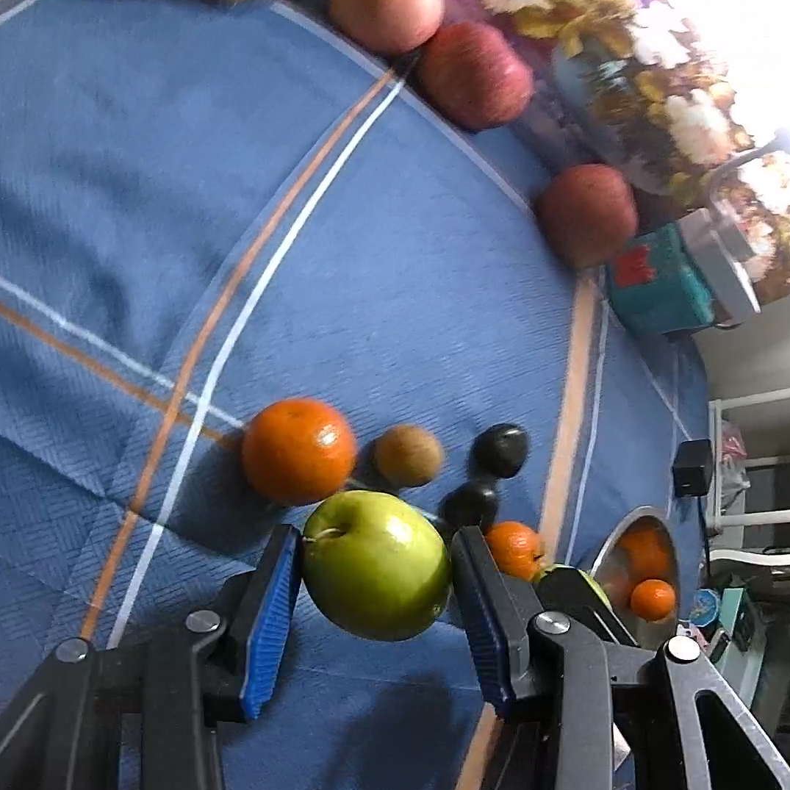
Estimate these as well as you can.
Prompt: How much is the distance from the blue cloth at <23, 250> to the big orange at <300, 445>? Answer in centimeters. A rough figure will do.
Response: approx. 12cm

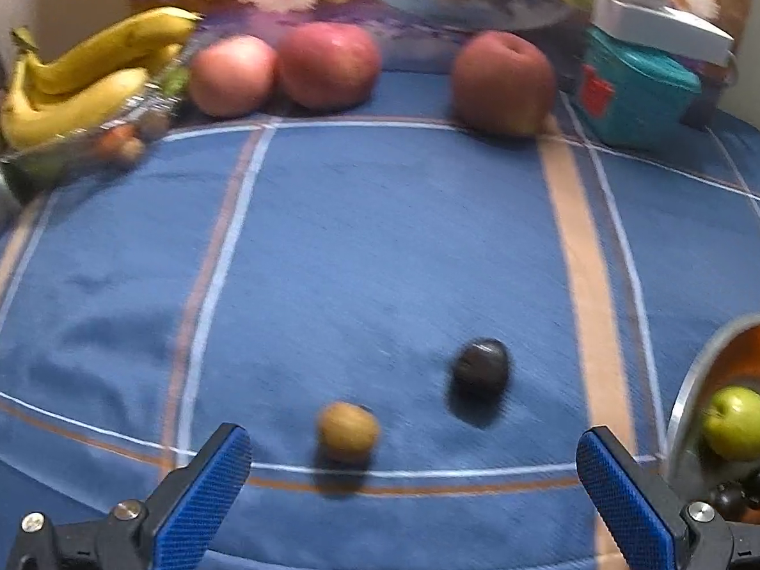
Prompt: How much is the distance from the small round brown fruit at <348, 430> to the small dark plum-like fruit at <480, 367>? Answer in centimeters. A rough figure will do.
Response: approx. 6cm

